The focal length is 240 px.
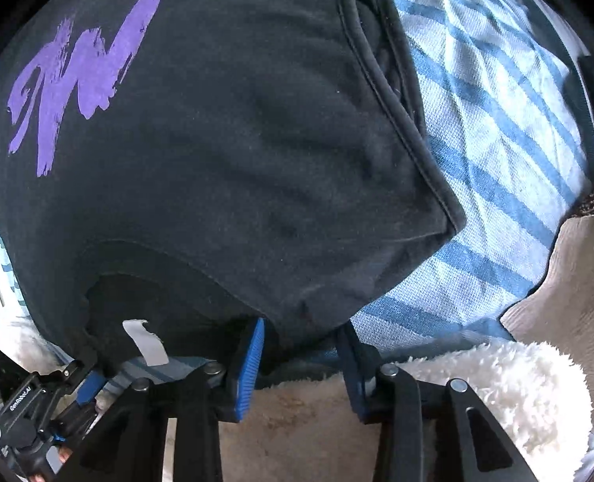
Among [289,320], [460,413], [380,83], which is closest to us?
[460,413]

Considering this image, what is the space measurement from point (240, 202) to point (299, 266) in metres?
0.040

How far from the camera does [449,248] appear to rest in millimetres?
105

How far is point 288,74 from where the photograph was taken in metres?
0.087

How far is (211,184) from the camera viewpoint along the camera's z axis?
105mm

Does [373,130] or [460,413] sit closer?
[460,413]

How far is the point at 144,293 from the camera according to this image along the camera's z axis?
12.2cm

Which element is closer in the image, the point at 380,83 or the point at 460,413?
the point at 460,413

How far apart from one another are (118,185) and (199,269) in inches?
2.74

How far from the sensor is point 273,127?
96 mm

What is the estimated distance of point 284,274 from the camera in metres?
0.112

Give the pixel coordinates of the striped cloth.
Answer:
(490, 143)

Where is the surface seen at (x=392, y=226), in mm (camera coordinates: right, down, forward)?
(42, -7, 101)

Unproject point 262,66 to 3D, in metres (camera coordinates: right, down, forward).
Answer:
(-0.015, -0.079, 0.087)

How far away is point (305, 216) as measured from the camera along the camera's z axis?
0.348ft

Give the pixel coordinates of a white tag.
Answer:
(144, 341)

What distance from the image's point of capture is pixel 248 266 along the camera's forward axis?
0.368 ft
